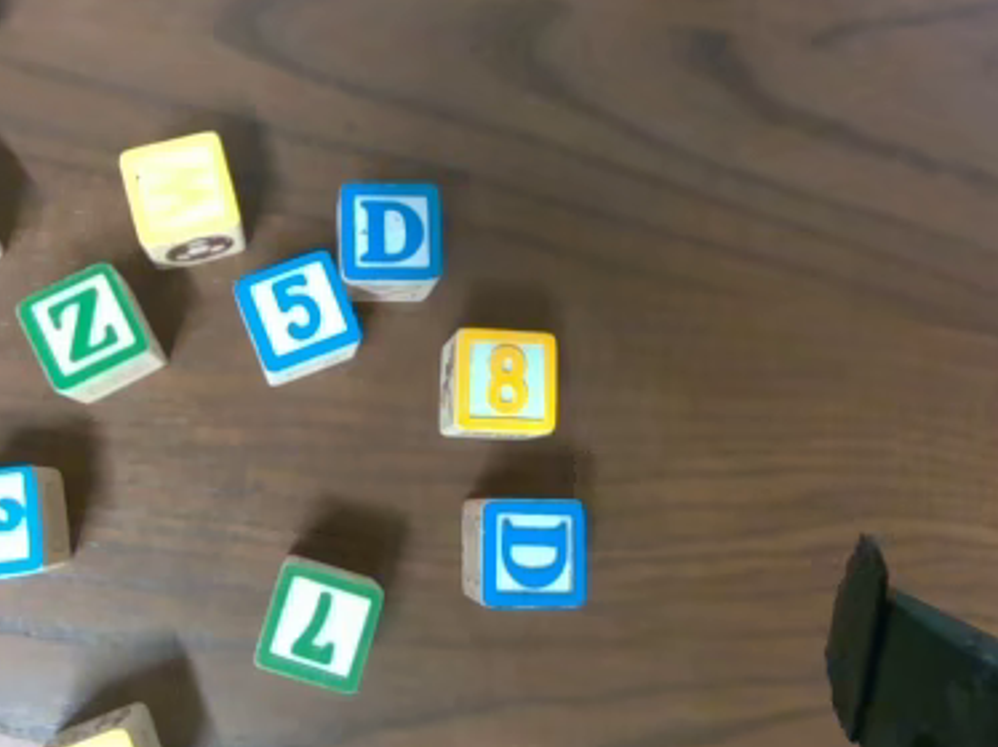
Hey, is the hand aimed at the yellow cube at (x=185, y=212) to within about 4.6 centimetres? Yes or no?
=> no
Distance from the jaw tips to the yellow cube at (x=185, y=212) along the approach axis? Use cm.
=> It's 18 centimetres.
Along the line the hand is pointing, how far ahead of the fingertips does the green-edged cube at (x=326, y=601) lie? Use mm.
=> Roughly 124 millimetres.
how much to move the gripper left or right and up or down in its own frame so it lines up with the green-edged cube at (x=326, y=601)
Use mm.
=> It's 15 millimetres left and 91 millimetres down.
